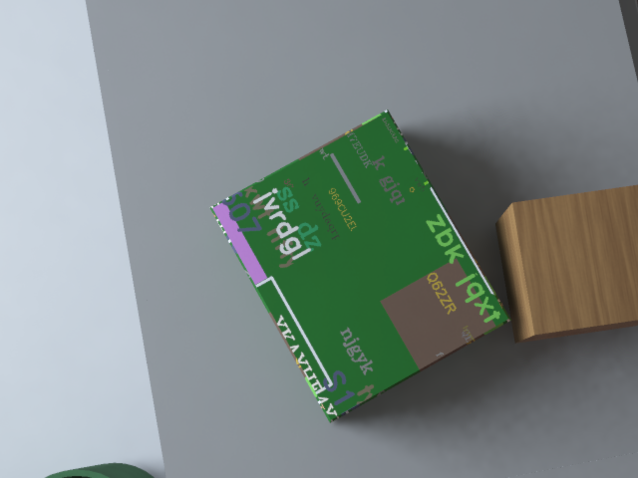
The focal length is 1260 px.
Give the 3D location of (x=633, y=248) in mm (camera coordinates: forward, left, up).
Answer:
(416, -104, -3)

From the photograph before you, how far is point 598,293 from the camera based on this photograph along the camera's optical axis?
1.357 ft

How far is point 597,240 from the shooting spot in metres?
0.416

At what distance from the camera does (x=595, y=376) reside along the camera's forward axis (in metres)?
0.454

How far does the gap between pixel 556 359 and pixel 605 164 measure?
2.95 inches

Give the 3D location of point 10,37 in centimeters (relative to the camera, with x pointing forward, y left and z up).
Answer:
(76.3, 18.7, 12.2)

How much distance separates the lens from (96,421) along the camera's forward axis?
0.729m

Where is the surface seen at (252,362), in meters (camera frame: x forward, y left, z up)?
(0.456, 0.024, -0.045)

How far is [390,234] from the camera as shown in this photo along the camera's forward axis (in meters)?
0.432

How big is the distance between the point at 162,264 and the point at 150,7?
9.8 cm

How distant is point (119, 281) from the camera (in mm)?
741

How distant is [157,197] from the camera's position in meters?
0.465

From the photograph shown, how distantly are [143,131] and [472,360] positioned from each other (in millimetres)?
148

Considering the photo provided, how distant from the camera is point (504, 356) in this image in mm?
455

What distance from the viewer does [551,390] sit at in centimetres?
45.3
